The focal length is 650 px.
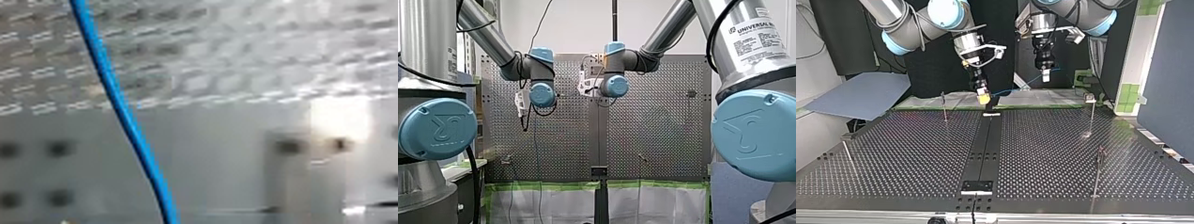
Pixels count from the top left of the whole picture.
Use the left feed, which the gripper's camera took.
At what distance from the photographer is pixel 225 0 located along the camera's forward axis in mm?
394

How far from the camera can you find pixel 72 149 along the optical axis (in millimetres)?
389

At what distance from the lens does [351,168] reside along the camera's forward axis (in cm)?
40.6

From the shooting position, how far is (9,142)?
386 millimetres

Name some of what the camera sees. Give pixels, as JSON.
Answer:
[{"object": "cable", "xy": [103, 74]}]

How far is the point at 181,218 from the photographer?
0.398 m

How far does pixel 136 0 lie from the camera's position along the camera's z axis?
389mm

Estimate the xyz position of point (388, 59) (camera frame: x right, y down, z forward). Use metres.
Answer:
(0.115, -0.031, 0.406)

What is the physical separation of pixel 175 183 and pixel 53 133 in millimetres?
79

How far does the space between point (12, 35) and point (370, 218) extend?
0.801 feet

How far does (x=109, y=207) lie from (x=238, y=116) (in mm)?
96

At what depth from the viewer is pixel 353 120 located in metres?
0.406

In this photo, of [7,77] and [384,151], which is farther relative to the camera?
[384,151]

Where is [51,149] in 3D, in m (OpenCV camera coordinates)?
(-0.088, 0.022, 0.388)

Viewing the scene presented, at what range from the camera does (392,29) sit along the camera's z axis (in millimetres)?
405
